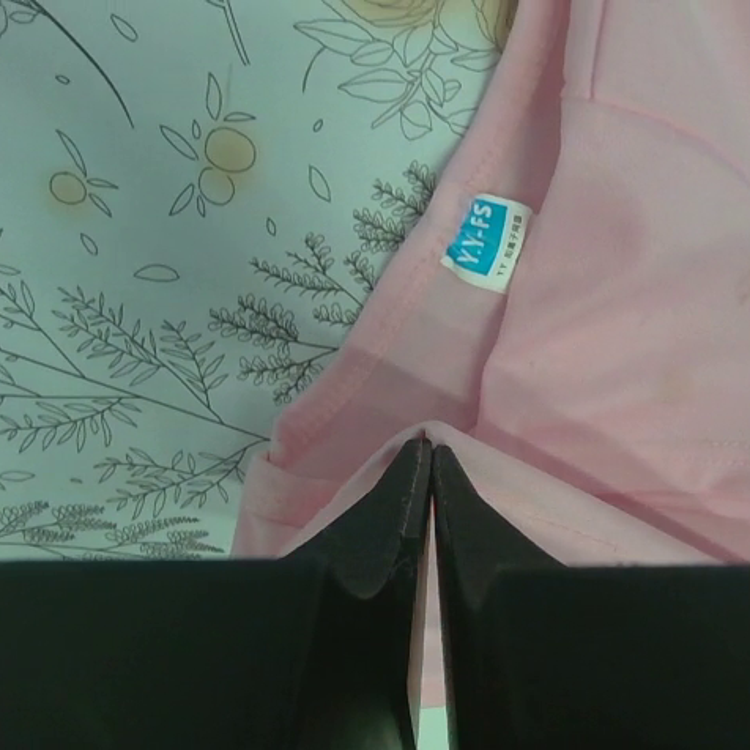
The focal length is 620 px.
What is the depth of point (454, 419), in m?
0.196
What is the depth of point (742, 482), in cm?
22.4
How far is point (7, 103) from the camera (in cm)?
14.9
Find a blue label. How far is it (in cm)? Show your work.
Location: (475, 248)
Edge pixels: (464, 268), (499, 203)
Size in the image = √((499 - 464)² + (268 - 203)²) = 74 px
Physical size ≈ 2.1 cm
Depth = focal length × physical size / size in the image = 620 × 2.1 / 74 = 17.6 cm
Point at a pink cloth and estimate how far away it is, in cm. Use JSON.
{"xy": [706, 353], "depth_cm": 20.3}
